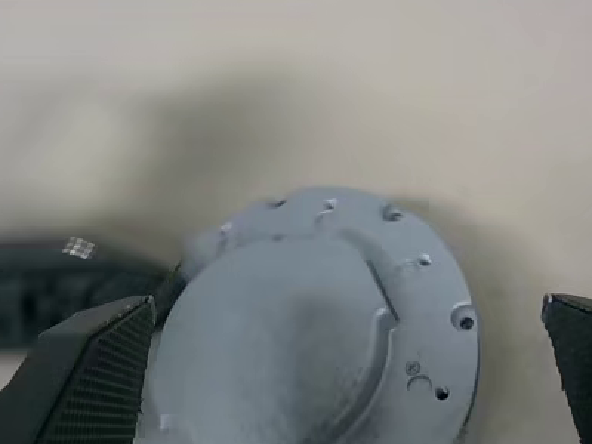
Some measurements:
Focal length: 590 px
Camera-to-lid @ 304,369 range in centimeters? Return JSON.
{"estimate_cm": 12.6}
Camera-to-spot at 440,244 range in centimeters? Return JSON.
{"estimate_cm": 13.9}
Camera-to-spot at 120,256 range in centimeters? Return JSON.
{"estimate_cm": 14.0}
Camera-to-spot at 185,397 range in centimeters? Return JSON.
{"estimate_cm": 13.3}
Camera-to-spot at 187,432 range in centimeters? Return JSON.
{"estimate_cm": 13.0}
Camera-to-spot at 338,239 range in centimeters? Return JSON.
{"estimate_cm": 14.4}
How far away does the spot at 85,304 sit from the point where this was shot in centimeters? Return JSON.
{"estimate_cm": 13.7}
How far apart, point to point, are the spot at 187,432 and the lid @ 304,369 in centimeters? Return JSON.
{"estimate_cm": 3.1}
